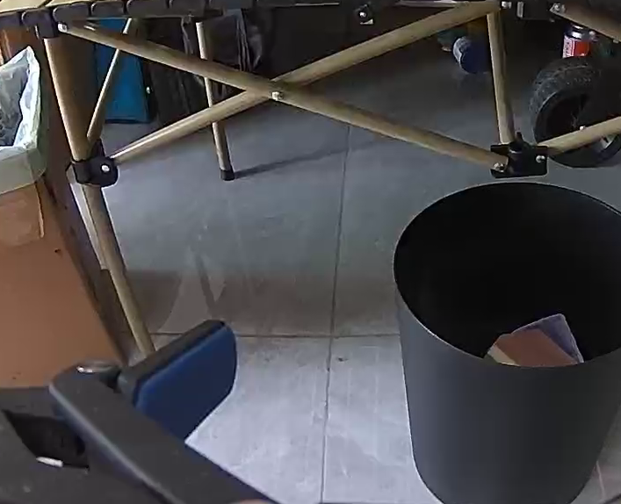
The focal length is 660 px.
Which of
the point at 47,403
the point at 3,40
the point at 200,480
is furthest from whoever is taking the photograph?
the point at 3,40

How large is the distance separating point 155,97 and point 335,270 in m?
0.555

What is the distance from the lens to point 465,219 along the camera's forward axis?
58.7 centimetres

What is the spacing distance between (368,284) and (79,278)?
38.5cm

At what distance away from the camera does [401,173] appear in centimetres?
107.8

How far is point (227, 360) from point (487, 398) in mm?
364

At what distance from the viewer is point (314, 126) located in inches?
48.02

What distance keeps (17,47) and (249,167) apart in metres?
0.460

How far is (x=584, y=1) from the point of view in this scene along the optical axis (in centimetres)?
36.1

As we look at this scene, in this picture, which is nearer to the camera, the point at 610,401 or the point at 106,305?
the point at 610,401

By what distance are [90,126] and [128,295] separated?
0.625ft

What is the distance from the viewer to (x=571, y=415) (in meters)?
0.468

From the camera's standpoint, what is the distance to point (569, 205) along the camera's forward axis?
1.837 ft

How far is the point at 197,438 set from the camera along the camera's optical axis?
29.02 inches

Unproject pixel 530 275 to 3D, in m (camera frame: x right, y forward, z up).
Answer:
(0.218, 0.631, -0.026)

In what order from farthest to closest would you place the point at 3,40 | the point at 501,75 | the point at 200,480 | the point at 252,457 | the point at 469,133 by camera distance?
the point at 469,133 > the point at 3,40 > the point at 252,457 > the point at 501,75 > the point at 200,480

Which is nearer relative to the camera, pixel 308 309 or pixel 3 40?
pixel 308 309

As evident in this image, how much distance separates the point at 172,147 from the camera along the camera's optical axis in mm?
1219

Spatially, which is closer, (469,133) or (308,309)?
(308,309)

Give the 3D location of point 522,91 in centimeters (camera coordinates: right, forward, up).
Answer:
(41.9, 123.5, 31.9)

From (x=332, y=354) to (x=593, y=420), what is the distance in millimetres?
380

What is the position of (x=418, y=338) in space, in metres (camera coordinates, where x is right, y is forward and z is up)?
(0.077, 0.475, -0.064)

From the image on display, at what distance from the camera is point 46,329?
28.85 inches
